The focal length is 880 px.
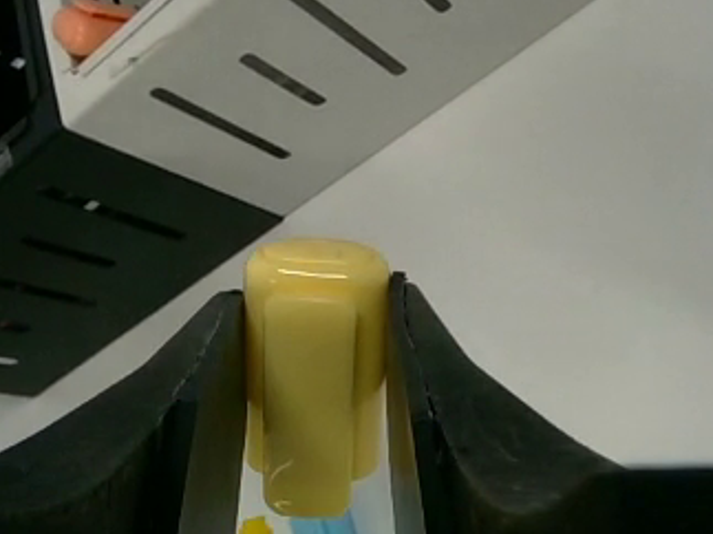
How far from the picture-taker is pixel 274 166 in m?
0.372

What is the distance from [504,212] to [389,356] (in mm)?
216

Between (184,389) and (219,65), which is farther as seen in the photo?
(219,65)

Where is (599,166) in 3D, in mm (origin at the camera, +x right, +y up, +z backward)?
(91, 38, -326)

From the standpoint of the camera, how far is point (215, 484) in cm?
10.6

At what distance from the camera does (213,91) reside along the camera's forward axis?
1.040 feet

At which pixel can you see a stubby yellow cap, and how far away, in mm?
[305, 400], 145 mm

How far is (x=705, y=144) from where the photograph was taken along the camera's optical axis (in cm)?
30.5

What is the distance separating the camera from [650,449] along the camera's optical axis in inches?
11.57

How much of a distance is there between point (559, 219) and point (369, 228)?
0.087 meters

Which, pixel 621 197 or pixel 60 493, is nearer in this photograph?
pixel 60 493

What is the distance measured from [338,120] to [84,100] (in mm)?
104

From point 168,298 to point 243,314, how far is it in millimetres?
305

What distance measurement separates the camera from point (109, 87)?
11.74 inches

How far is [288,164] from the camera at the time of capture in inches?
14.69

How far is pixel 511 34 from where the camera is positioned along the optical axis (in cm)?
34.4

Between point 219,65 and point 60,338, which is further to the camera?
point 60,338

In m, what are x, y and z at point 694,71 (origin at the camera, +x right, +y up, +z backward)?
(0.123, 0.071, -0.313)
